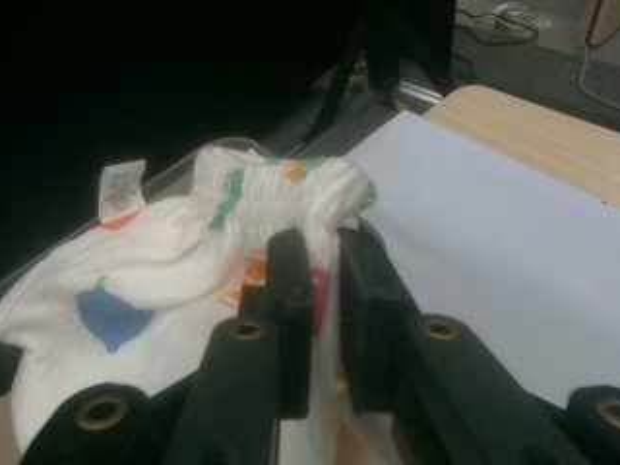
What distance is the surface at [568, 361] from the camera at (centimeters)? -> 26.8 cm.
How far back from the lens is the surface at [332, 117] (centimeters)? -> 150.3 cm.
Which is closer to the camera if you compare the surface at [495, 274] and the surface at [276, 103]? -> The surface at [495, 274].
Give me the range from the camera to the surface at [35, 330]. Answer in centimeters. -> 14.8 cm.
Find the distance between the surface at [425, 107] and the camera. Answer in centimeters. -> 149.2 cm.
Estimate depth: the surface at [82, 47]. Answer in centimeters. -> 88.6 cm.
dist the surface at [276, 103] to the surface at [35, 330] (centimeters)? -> 137.9 cm.
